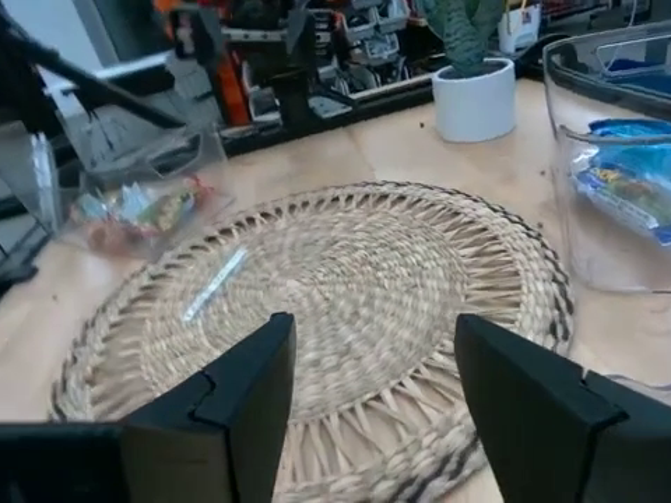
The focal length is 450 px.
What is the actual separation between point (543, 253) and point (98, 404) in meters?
0.324

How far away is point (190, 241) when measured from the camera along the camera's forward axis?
18.37 inches

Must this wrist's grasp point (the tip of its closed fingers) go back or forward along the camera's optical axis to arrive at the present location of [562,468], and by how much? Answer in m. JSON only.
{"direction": "back", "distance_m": 0.044}

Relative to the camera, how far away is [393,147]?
57.6 centimetres

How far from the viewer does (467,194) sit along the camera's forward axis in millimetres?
420

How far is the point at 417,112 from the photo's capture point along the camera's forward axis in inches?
26.59

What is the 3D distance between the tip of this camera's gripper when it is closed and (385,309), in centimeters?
20.5

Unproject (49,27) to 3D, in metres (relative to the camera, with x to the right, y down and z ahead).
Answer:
(-2.612, -2.049, 4.059)

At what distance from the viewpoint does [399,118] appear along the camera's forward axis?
674 millimetres

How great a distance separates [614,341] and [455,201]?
0.625ft

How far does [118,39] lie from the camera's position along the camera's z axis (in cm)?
426.3

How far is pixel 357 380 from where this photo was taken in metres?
0.266

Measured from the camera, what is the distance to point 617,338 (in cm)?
25.6

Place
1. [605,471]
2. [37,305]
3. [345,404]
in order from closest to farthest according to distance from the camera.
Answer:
[605,471] < [345,404] < [37,305]

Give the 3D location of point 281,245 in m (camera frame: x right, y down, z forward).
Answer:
(-0.050, -0.006, 0.414)

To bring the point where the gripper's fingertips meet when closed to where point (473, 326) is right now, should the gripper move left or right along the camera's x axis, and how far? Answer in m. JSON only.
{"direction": "right", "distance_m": 0.019}

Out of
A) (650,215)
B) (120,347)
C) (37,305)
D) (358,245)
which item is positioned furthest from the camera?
(37,305)

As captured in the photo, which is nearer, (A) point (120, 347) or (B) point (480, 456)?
(B) point (480, 456)

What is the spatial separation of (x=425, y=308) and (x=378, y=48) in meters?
2.077

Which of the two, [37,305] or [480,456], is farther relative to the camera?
[37,305]

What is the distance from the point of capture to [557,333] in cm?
26.3

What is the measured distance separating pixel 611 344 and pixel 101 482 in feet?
0.924

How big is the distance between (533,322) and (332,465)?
0.475ft

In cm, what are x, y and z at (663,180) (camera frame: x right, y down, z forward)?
(21.9, -4.7, 29.9)

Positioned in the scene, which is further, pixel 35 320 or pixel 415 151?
pixel 415 151

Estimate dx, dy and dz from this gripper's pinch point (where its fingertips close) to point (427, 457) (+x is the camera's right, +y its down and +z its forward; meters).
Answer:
(0.034, 0.080, 0.107)

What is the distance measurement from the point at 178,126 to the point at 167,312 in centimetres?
38.3
